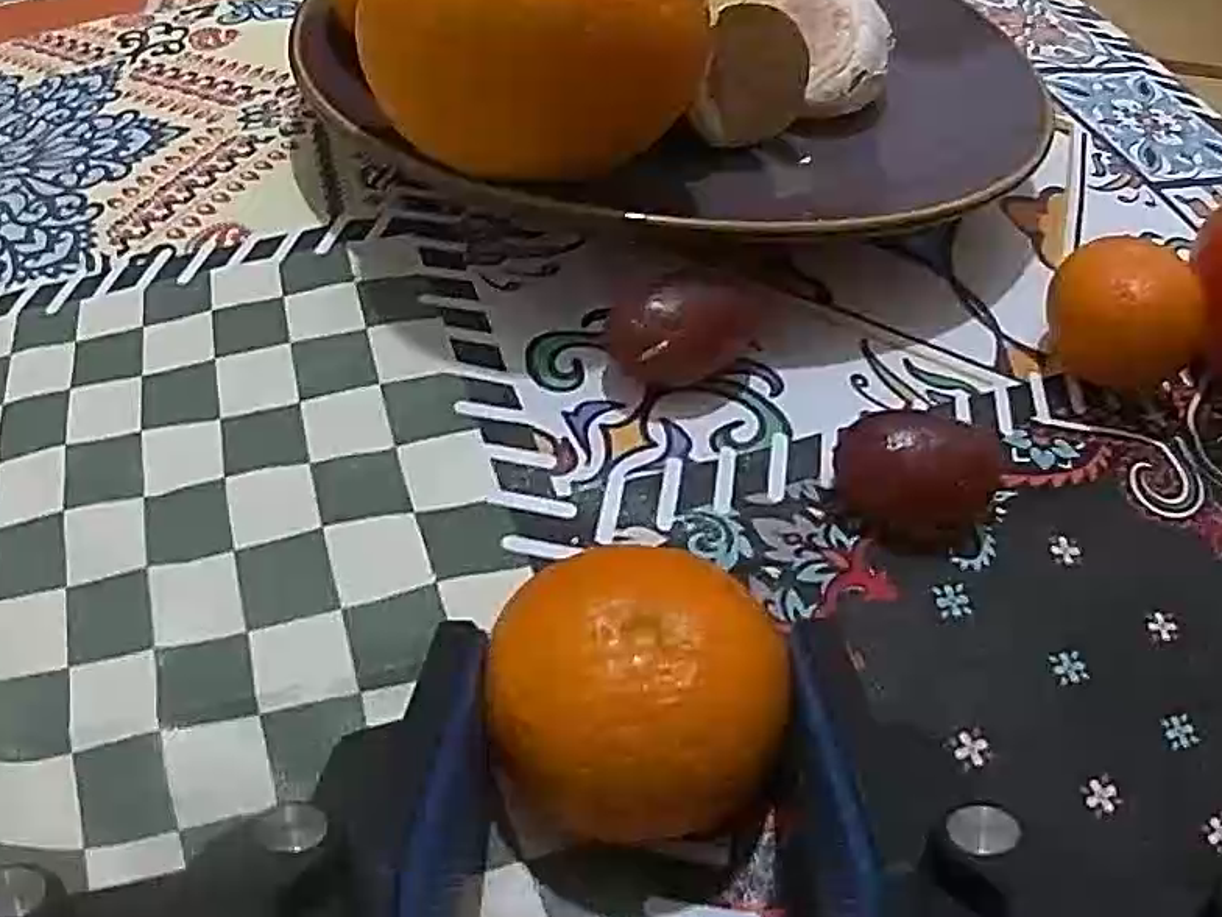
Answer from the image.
Teleop here, how wide is the mandarin so I can set the jaws, in m? Leave out the unit. 0.035
How far is the mandarin at pixel (635, 690) to the plate at pixel (967, 133), in m? Leave out the unit. 0.180
distance from camera to the mandarin, in m? Leave out the unit. 0.099
